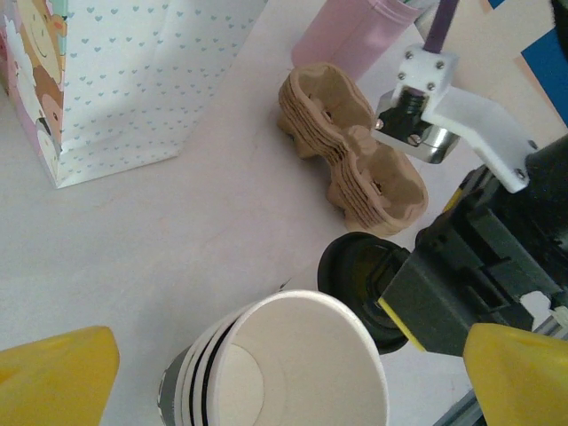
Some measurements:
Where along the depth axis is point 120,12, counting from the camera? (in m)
0.167 metres

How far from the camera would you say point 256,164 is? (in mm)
392 millimetres

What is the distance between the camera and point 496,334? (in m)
0.082 metres

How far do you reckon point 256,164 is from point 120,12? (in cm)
23.4 centimetres

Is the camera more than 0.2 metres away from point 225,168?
Yes

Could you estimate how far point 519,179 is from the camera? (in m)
0.147 metres

